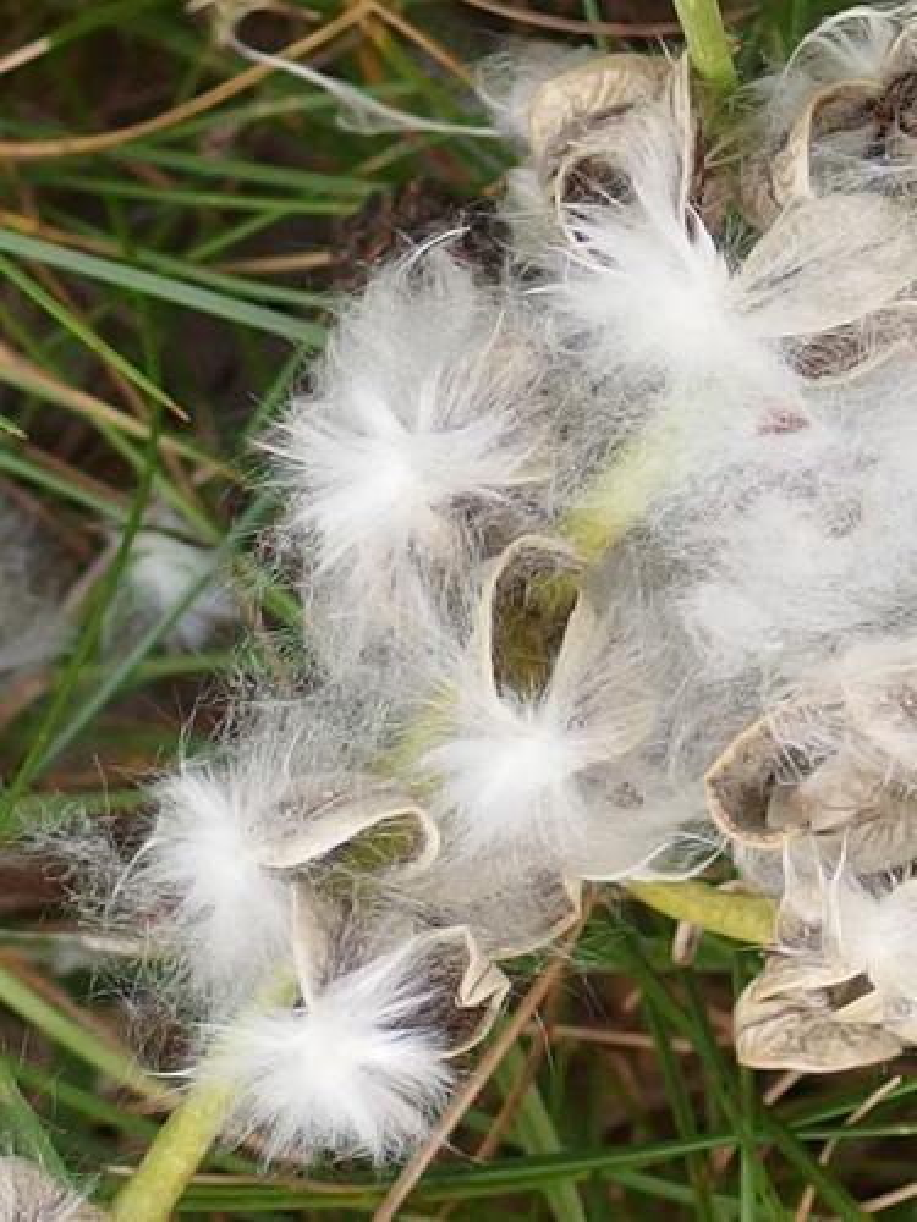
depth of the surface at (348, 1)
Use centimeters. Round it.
27
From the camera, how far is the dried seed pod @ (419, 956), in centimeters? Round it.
22
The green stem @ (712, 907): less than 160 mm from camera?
no
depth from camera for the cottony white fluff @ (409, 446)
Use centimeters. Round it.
22
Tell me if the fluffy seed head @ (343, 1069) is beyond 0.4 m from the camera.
no
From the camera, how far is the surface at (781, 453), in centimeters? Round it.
22
